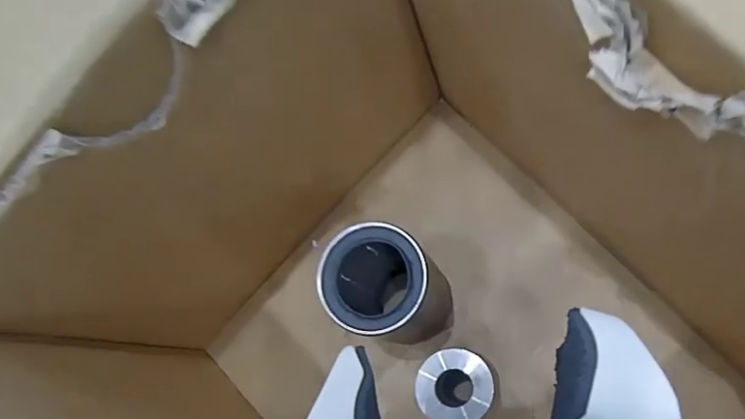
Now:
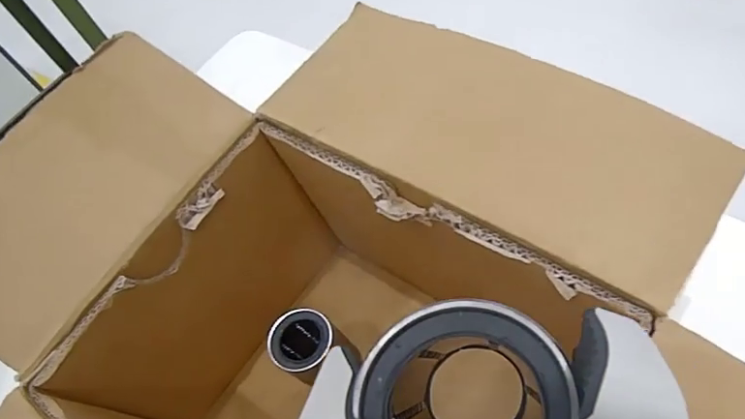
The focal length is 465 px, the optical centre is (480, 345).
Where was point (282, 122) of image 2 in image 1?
out of view
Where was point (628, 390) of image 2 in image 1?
moved
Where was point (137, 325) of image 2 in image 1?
[94, 219]
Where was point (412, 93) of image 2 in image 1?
out of view
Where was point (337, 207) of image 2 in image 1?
[468, 36]
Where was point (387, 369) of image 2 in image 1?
moved
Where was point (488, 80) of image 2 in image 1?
out of view
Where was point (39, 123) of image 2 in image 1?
out of view
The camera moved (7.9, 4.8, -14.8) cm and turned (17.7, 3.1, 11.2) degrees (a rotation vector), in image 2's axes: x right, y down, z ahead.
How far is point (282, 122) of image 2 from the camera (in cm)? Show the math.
Match in image 1: out of view, so can't triangulate
Estimated depth ≈ 31.0 cm
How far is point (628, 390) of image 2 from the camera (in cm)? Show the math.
Match in image 1: it moved, so can't triangulate
Estimated depth ≈ 9.3 cm
